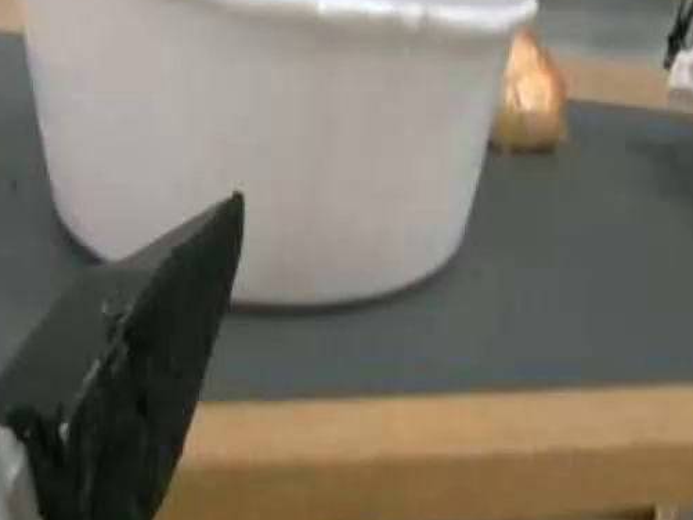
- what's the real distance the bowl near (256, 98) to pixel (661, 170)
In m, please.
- 0.370 meters
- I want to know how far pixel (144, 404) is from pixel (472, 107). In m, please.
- 0.200 meters
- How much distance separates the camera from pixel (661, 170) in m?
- 0.485 meters
